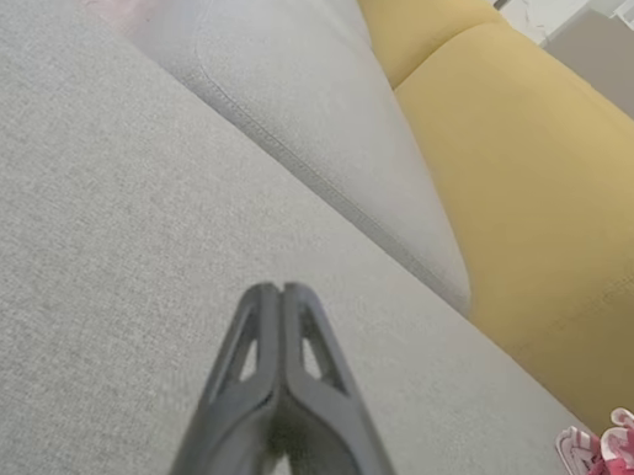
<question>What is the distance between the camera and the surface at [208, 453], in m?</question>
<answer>About 0.068 m</answer>
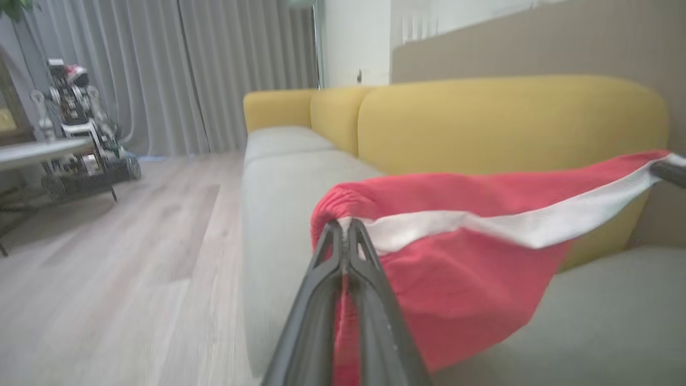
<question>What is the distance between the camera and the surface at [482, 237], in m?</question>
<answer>About 0.164 m</answer>
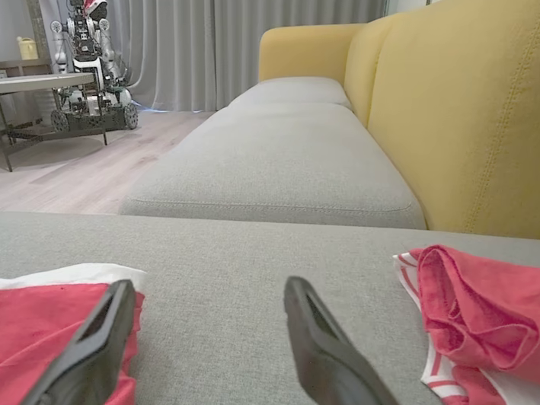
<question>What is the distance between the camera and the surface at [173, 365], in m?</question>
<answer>About 0.241 m</answer>
